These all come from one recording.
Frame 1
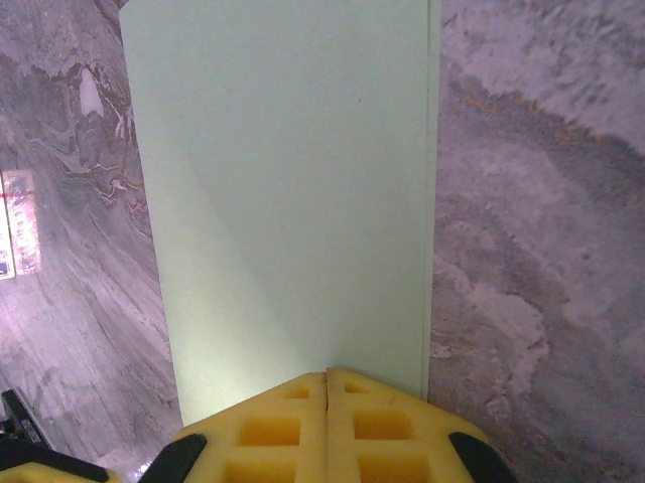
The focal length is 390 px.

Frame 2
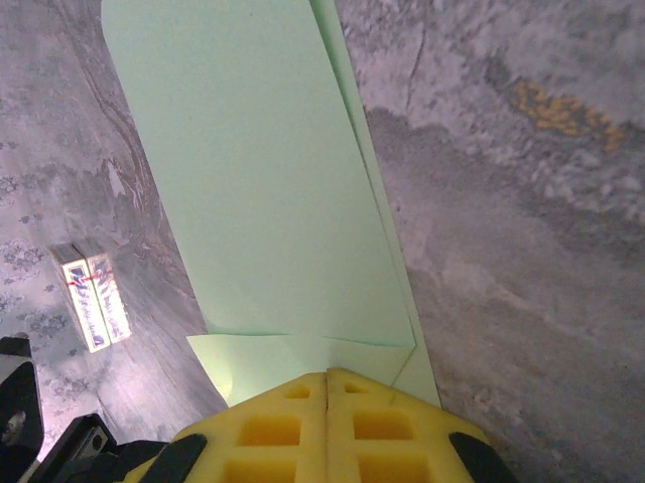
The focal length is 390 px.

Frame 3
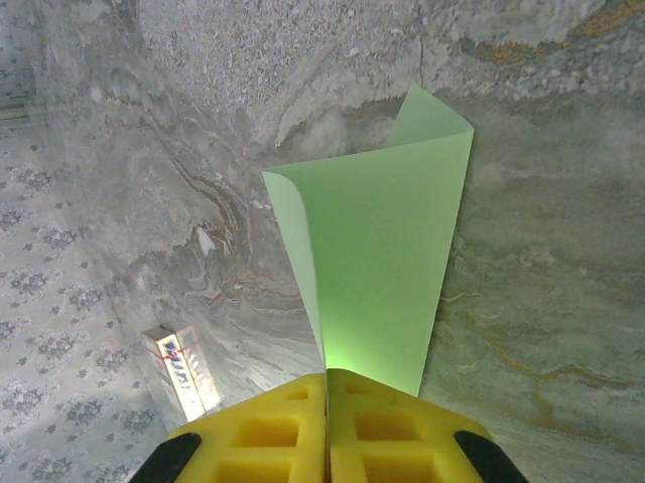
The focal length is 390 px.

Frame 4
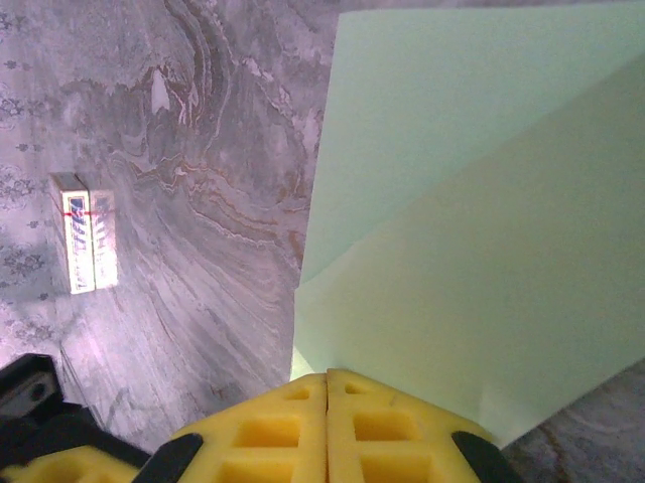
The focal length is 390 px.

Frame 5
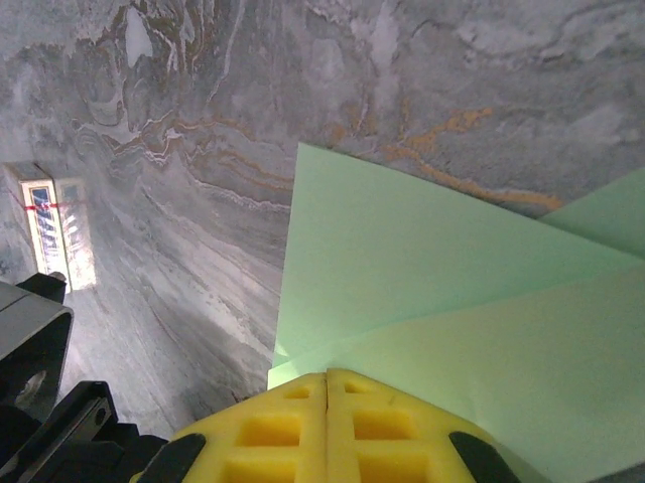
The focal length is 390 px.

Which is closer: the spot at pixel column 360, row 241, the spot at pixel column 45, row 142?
spot at pixel column 360, row 241
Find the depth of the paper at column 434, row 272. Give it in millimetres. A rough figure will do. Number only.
70
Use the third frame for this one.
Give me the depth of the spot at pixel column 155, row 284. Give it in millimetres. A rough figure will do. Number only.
374
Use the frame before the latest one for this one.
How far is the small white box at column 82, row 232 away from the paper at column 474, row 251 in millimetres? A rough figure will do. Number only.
326
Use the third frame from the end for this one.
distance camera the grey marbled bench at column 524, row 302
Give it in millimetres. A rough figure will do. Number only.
94
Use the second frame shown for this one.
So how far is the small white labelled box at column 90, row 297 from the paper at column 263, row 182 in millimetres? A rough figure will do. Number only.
317
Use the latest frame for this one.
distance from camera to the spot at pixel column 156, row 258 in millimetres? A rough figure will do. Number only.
160
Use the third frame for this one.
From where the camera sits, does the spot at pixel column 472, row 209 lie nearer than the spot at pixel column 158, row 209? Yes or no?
yes
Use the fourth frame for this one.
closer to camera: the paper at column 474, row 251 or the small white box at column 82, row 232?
paper
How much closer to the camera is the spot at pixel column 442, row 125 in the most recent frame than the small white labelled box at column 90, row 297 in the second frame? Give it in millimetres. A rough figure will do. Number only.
277
